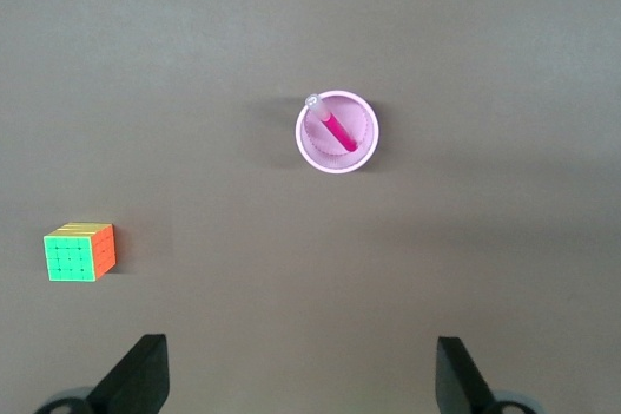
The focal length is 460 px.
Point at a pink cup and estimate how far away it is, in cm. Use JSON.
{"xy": [318, 145], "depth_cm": 58.6}
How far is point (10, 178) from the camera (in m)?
0.605
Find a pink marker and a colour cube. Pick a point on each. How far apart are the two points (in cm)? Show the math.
Pink marker: pixel (316, 104), depth ≈ 48.0 cm
Colour cube: pixel (80, 249), depth ≈ 56.4 cm
Offset in the image plane ≈ 33.8 cm
Depth offset = 56.4 - 48.0 = 8.4 cm
Total distance = √(offset in the image plane² + depth offset²) = √(33.8² + 8.4²) = 34.8 cm
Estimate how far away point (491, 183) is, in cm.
60.5
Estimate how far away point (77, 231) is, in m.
0.584
